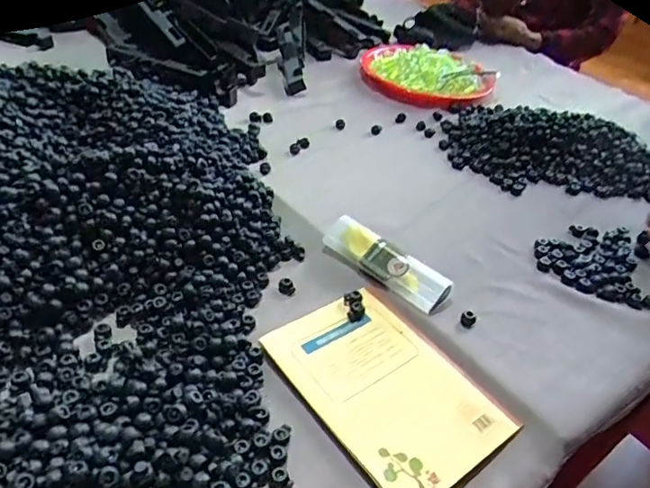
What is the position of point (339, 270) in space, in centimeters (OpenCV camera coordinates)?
(1.7, 3.0, 62.1)

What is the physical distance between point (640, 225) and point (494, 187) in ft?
0.634

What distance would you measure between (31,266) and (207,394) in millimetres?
216

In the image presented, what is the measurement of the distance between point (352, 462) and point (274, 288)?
0.217 metres

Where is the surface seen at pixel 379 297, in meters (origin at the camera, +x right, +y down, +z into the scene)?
(0.058, 0.057, 0.586)

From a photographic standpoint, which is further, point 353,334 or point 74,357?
point 353,334

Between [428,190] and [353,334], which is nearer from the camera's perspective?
[353,334]

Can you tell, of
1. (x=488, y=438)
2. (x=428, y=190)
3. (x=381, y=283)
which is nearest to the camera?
(x=488, y=438)

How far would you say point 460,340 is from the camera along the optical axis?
1.795ft

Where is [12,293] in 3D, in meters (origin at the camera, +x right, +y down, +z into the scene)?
(-0.285, 0.046, 0.499)

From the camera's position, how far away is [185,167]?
0.637 m

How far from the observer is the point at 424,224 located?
0.696 meters

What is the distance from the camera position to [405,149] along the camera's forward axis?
0.861 metres

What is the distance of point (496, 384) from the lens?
50.7 cm

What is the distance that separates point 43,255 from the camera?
52.6 centimetres

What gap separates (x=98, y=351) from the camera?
19.68 inches

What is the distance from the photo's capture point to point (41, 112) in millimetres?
739

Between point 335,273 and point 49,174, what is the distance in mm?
320

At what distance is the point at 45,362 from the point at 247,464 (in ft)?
0.673

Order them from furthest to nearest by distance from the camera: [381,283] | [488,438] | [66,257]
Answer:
1. [381,283]
2. [66,257]
3. [488,438]

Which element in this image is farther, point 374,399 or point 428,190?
point 428,190

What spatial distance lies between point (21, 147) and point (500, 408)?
58.0 centimetres

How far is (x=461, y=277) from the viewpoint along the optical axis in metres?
0.619
